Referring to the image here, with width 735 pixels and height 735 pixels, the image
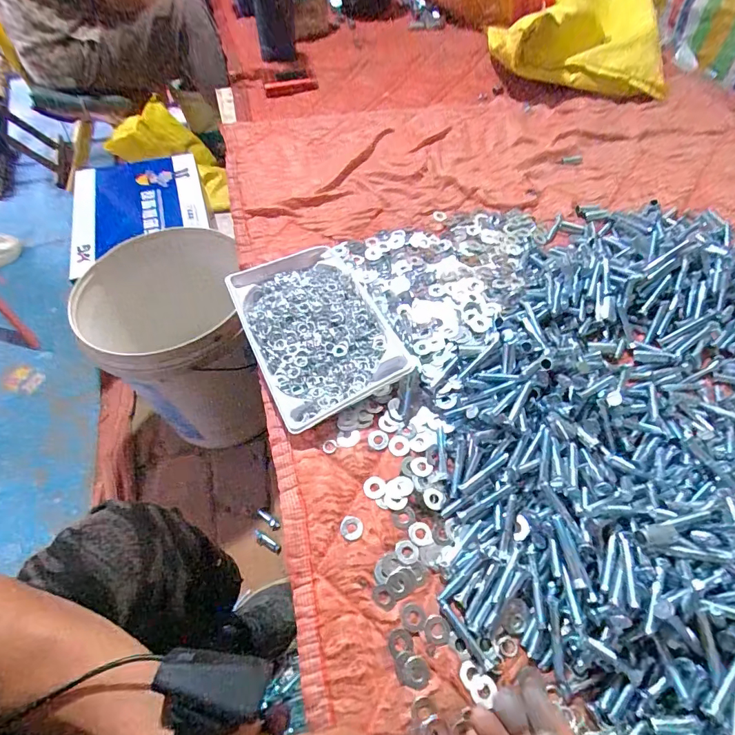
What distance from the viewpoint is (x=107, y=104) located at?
96.4 centimetres

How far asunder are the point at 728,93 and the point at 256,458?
44.58 inches

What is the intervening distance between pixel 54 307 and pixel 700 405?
4.224 ft

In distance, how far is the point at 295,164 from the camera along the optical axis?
2.220ft

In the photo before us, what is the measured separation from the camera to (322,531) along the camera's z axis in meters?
0.408

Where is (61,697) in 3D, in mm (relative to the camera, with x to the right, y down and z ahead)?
(-193, 208, 273)

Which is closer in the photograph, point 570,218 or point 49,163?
point 570,218

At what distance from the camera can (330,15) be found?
0.771 m

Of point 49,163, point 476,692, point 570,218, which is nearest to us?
point 476,692

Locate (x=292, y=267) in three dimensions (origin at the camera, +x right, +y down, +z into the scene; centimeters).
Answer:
(-9.9, -13.1, 57.1)

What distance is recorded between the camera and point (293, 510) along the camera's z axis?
417mm

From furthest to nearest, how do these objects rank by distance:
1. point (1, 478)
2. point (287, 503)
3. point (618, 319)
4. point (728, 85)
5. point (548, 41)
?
point (1, 478) > point (728, 85) > point (548, 41) > point (618, 319) > point (287, 503)

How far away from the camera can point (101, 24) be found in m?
0.756

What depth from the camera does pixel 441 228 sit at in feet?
2.062

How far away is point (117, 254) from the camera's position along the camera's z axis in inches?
28.93

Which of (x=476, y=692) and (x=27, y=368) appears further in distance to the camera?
(x=27, y=368)

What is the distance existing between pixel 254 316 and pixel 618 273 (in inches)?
17.35

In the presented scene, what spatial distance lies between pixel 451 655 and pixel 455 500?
0.125 metres

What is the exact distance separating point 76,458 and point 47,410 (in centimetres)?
13.3

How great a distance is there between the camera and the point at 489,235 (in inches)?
23.66

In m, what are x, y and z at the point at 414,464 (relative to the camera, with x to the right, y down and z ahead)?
(0.048, 0.099, 0.445)

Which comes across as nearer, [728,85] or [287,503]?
[287,503]

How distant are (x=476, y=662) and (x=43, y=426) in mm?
984
